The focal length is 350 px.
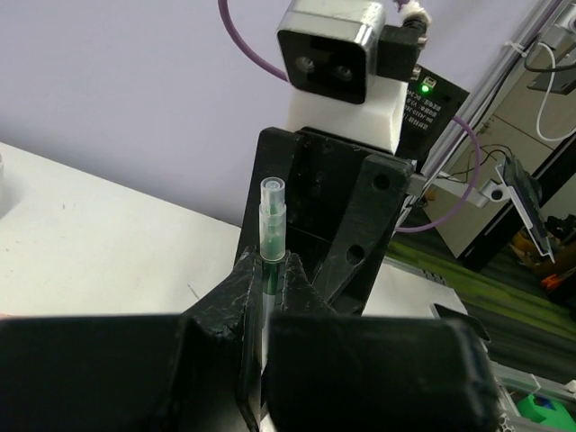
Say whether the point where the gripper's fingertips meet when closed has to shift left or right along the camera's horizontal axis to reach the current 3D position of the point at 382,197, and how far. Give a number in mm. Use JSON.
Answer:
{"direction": "right", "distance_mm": 47}

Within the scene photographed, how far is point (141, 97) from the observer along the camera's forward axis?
0.682 m

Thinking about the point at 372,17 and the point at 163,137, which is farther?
the point at 163,137

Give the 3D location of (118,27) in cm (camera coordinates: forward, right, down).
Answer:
(61.7, -30.0, -33.9)

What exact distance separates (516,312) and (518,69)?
2.972 metres

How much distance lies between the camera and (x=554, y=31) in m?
0.600

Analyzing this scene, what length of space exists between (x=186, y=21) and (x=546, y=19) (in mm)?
616

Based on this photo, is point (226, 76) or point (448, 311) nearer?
point (226, 76)

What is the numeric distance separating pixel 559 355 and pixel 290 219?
341.7cm

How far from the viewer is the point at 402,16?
0.505 feet

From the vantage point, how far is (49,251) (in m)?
0.531

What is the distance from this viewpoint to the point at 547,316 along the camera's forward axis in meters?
3.185

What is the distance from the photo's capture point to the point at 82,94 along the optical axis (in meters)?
0.678

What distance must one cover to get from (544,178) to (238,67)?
3.285 metres

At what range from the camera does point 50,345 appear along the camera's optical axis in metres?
0.033

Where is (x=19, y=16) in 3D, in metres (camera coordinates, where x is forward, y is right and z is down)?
(0.607, -0.465, -0.351)

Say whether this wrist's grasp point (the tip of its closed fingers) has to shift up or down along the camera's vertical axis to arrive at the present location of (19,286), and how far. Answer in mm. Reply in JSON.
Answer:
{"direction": "down", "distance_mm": 74}

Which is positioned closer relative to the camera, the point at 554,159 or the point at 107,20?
the point at 107,20

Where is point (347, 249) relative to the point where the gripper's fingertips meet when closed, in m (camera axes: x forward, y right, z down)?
(0.009, 0.033, -0.003)

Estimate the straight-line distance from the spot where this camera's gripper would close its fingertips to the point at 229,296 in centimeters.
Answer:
5.7

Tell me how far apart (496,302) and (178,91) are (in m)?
3.151

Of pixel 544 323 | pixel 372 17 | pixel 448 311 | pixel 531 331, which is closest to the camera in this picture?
pixel 372 17

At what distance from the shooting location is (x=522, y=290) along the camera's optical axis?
342.4cm

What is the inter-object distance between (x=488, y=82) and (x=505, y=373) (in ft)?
2.029

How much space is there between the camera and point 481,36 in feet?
2.056

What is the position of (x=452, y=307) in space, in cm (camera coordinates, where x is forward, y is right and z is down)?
(91.1, 42.6, 22.9)

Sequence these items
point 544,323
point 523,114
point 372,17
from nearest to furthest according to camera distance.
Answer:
point 372,17 < point 544,323 < point 523,114
